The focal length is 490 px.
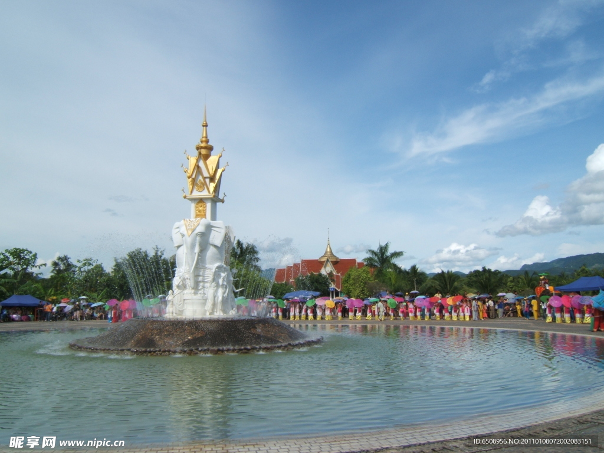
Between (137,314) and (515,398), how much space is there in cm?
2712

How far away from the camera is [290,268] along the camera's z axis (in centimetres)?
7331

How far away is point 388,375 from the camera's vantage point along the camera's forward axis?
10.9 m

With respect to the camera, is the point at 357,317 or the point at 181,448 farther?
the point at 357,317

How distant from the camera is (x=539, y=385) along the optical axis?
9.65 meters

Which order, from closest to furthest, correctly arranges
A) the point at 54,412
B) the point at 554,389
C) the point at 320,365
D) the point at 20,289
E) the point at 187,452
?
the point at 187,452 → the point at 54,412 → the point at 554,389 → the point at 320,365 → the point at 20,289

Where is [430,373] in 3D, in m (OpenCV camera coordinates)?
(2.92, 3.34, 11.10)

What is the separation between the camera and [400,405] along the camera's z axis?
26.7 ft

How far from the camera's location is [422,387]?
31.3 feet

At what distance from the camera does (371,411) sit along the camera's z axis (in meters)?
7.76

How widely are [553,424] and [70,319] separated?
36.3 metres

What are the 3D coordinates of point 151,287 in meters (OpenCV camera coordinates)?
(-12.77, 5.17, 41.34)

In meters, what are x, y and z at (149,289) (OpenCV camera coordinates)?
(-12.83, 5.29, 41.06)

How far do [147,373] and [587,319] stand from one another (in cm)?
2471

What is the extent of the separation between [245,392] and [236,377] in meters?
1.58

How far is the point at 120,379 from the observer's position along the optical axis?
34.4 ft

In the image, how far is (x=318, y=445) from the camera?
592 cm

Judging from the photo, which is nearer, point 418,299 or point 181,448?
point 181,448

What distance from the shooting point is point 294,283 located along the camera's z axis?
56.8 m

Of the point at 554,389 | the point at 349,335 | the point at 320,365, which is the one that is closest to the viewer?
the point at 554,389

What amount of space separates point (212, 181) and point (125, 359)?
9.87 meters

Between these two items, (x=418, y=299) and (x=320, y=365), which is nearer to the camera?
(x=320, y=365)

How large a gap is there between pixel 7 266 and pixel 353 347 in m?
39.0
